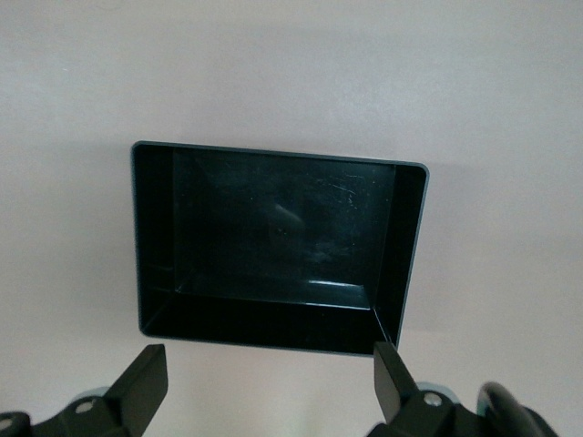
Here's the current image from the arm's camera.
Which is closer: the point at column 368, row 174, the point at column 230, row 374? the point at column 368, row 174
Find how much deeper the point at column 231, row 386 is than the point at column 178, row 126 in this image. 107 mm
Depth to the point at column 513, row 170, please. 468 mm
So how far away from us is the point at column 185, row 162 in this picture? 485 mm
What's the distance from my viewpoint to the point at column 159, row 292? 476 mm
